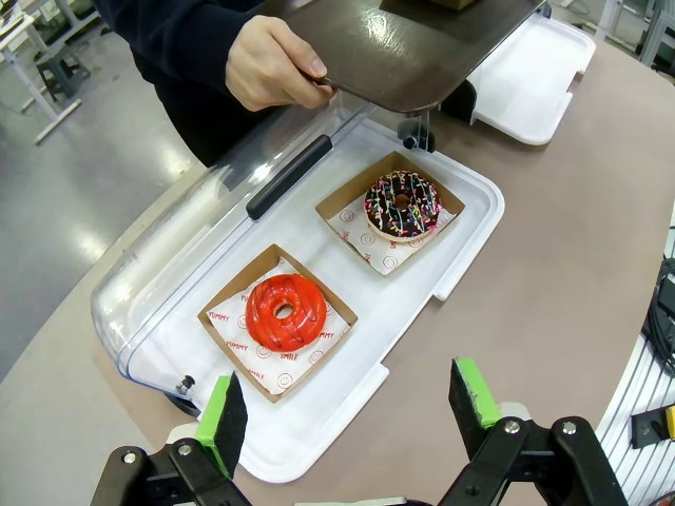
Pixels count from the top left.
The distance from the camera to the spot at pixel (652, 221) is 44.8 cm.
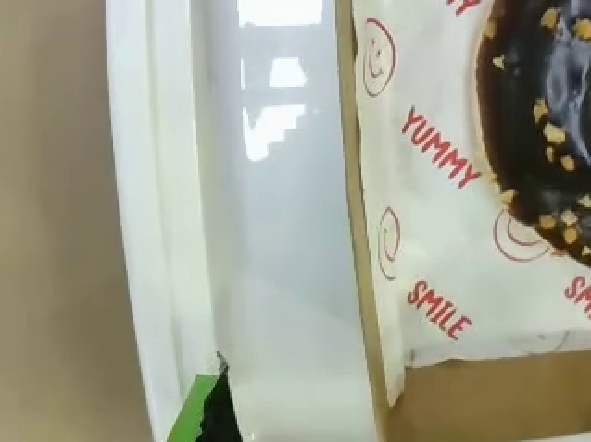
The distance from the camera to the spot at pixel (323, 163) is 16.7 cm.
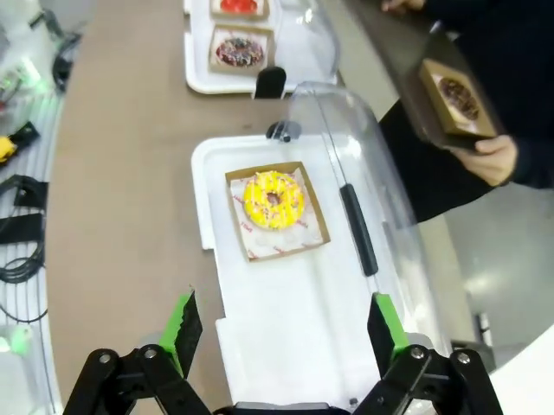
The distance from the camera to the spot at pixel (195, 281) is 43.1 cm.
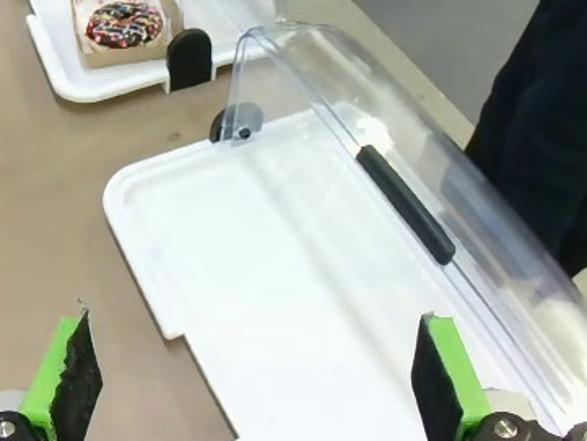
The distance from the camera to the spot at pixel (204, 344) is 48.0 cm.
